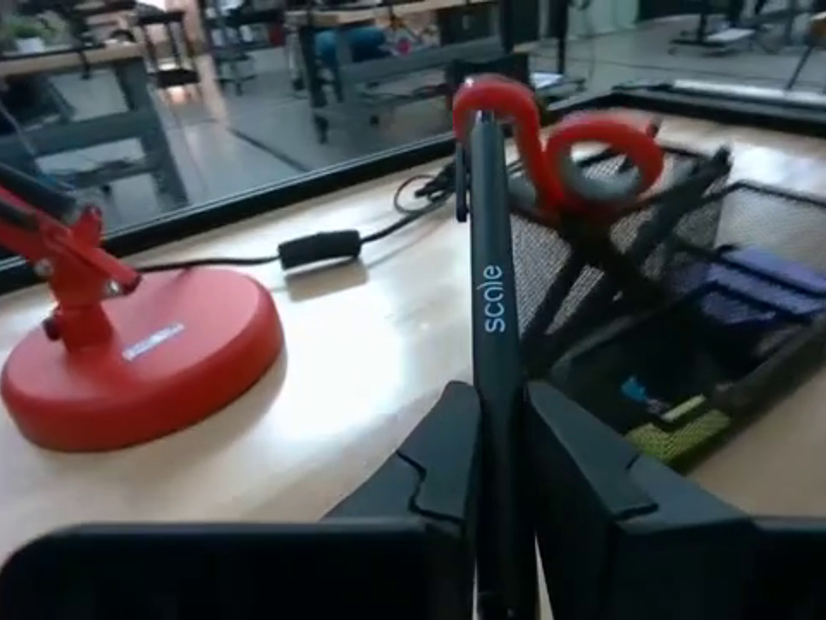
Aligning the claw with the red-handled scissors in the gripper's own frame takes 3.2 centimetres right and 2.8 centimetres up.
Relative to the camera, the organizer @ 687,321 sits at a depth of 28.2 centimetres.
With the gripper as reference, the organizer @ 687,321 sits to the right.
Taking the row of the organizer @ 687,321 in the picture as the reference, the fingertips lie below it.
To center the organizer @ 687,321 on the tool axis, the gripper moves 10.6 centimetres right and 4.4 centimetres down.
